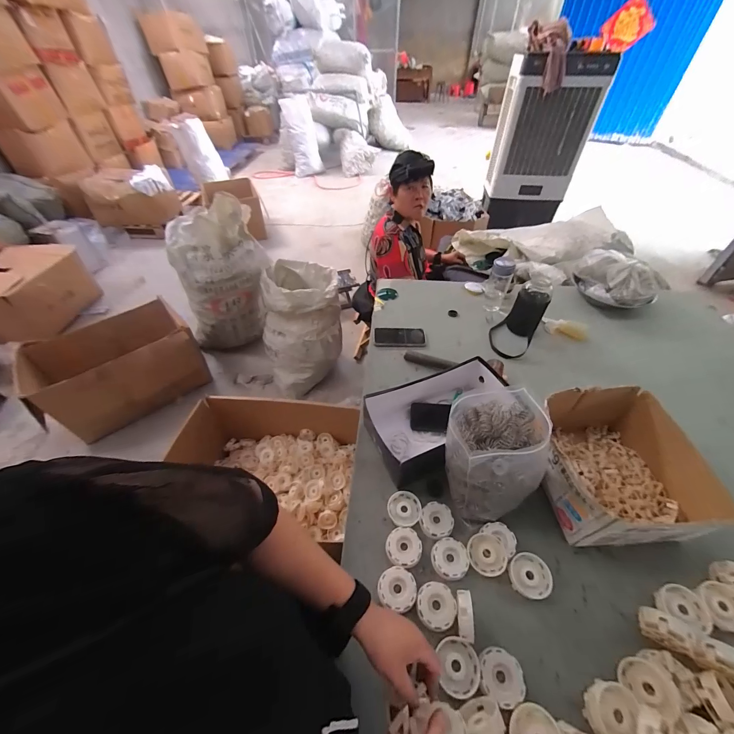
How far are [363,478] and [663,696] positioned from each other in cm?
54.6

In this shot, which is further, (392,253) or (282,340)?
(282,340)

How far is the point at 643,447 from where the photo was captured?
2.252 feet

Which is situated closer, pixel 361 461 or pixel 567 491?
pixel 567 491

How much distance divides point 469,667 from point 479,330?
85.0 cm

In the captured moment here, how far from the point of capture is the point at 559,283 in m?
1.279

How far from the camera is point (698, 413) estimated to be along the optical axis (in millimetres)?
877

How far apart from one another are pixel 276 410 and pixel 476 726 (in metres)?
1.055

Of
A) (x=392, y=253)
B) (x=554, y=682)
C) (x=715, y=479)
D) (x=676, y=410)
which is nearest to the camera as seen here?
(x=554, y=682)

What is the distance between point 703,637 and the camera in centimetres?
48.8

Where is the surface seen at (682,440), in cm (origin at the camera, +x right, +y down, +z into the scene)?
(62.2, 14.5, 61.8)

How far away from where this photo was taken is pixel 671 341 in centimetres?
100.3

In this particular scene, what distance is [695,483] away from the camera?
59.0 cm

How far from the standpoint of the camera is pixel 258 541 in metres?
0.353

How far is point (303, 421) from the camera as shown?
1.335 m

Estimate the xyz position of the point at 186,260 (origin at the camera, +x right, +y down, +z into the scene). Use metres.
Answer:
(-0.885, -0.522, 1.536)

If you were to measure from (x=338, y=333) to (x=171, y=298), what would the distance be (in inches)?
56.42

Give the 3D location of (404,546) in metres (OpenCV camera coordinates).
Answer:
(0.072, 0.348, 0.611)

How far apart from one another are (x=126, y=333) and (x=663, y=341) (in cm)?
225.8

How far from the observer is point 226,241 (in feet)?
5.019

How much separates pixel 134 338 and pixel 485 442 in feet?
5.705

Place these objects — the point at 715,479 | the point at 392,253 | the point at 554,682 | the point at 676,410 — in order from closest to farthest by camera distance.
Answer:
the point at 554,682 → the point at 715,479 → the point at 676,410 → the point at 392,253

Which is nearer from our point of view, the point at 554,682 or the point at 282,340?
the point at 554,682
